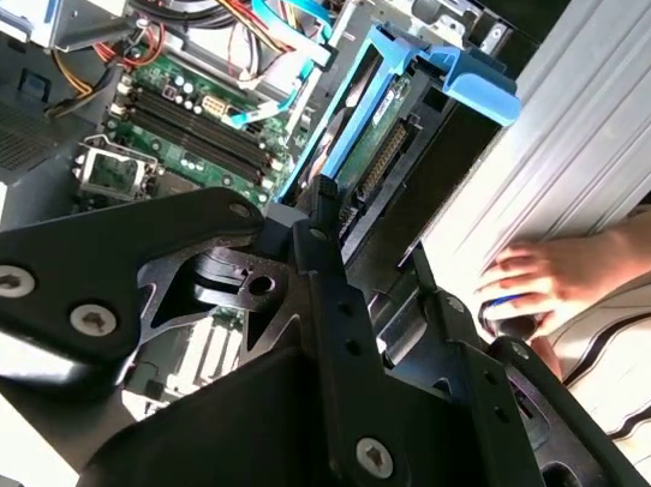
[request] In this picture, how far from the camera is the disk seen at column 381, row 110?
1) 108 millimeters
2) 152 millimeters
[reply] 2
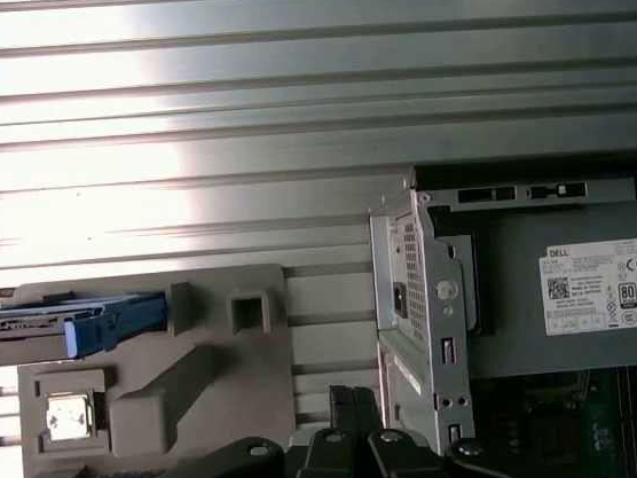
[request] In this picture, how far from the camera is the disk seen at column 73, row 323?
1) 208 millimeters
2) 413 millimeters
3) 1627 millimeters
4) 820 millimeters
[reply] 1
